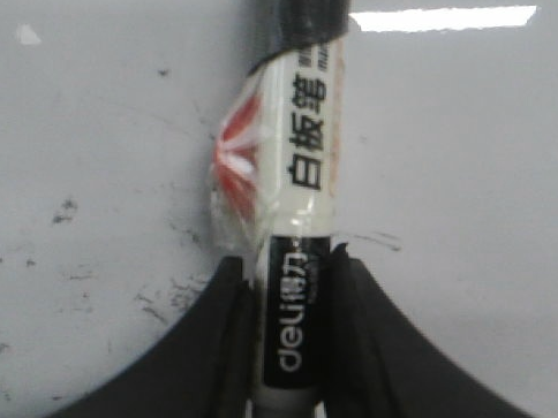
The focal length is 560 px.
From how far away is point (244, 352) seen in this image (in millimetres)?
102

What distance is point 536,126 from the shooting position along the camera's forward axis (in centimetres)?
13.4

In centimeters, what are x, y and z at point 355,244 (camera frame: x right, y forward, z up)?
(1.9, 14.2, -0.9)

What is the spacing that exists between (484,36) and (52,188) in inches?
4.32

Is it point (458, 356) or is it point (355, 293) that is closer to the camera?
point (355, 293)

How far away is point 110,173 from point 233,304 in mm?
57

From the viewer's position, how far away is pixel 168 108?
13.6cm

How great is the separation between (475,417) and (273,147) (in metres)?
0.061

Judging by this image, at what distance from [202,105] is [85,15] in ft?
0.109

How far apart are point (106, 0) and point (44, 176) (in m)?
0.045

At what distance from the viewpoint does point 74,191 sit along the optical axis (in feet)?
0.462

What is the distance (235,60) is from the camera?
13.5 cm

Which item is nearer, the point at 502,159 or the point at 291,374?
the point at 291,374

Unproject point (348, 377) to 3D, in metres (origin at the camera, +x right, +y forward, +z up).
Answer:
(0.011, 0.094, -0.027)

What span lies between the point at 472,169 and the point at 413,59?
0.031 m

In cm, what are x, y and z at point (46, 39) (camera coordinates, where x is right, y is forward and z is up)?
(-5.4, 13.2, 4.0)

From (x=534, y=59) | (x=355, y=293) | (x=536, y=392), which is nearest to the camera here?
(x=355, y=293)

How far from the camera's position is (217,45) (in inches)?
5.26

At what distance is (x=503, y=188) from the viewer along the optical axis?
5.43 inches

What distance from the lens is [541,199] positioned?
0.454 ft

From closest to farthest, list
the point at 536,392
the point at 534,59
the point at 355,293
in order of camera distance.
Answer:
the point at 355,293 < the point at 534,59 < the point at 536,392

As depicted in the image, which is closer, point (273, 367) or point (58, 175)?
point (273, 367)

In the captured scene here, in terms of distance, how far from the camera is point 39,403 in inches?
6.11
